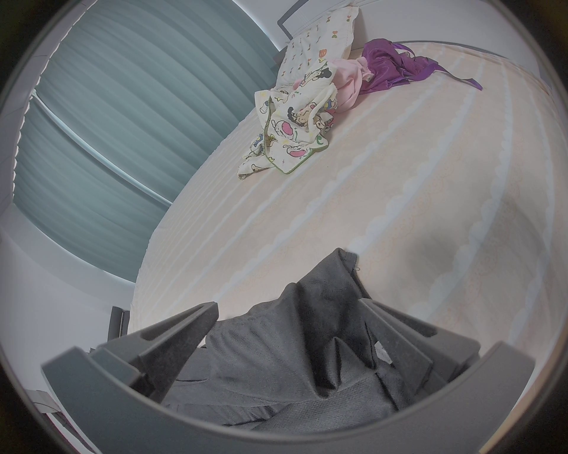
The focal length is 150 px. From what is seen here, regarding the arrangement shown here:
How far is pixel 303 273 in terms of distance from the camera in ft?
0.504

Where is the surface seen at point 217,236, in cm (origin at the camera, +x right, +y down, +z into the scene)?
(-13.7, 1.8, 30.1)

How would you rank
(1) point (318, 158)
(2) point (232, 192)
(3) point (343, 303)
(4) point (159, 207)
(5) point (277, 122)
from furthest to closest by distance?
(4) point (159, 207) > (2) point (232, 192) > (5) point (277, 122) > (1) point (318, 158) > (3) point (343, 303)

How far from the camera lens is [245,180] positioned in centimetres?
35.0

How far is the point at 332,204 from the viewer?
0.173 meters

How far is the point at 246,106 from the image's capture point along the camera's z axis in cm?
113.7

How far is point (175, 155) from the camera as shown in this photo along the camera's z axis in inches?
44.69

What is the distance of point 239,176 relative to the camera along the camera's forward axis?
1.127ft

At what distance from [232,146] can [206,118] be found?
831 millimetres

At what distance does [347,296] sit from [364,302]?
1.03 inches

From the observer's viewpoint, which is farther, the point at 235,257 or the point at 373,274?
the point at 235,257

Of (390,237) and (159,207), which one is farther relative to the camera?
(159,207)

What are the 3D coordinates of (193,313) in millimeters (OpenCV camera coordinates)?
(-49, 47, 70)

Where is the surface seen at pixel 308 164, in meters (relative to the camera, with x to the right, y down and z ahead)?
(0.041, -0.101, 0.234)

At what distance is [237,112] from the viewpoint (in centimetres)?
113.9

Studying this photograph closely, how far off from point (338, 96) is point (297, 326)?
363mm

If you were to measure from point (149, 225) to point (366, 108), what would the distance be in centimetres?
202.5

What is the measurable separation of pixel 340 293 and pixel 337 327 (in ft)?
0.088

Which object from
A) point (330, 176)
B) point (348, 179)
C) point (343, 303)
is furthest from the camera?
point (330, 176)

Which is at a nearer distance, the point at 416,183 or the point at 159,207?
the point at 416,183

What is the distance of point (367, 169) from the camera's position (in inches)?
6.43

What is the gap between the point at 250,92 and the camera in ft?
3.508

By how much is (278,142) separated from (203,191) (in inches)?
16.94
